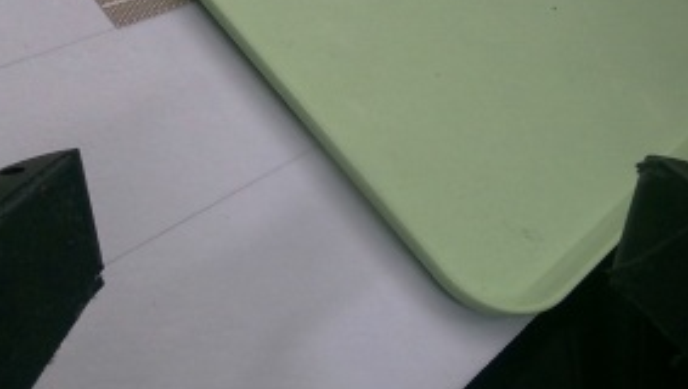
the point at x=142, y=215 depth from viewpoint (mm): 185
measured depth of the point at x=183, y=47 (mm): 228
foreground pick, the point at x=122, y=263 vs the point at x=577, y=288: point at x=122, y=263
